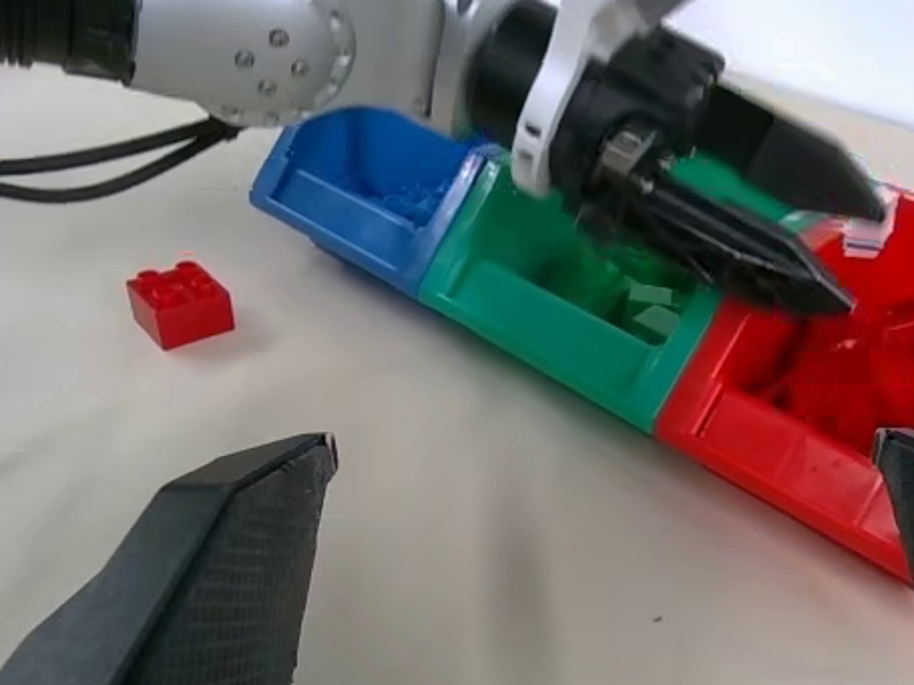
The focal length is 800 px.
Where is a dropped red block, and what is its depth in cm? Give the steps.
Position in the image: (179, 306)
Endpoints: (135, 316), (228, 290)
Span in pixels = √((228 − 135)² + (316 − 290)²) = 97 px
Real span ≈ 4.0 cm
Depth = focal length × real span ÷ span in pixels = 800 × 4.0 ÷ 97 = 33.0 cm
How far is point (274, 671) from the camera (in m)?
0.08
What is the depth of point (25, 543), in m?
0.24
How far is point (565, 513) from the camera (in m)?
0.27
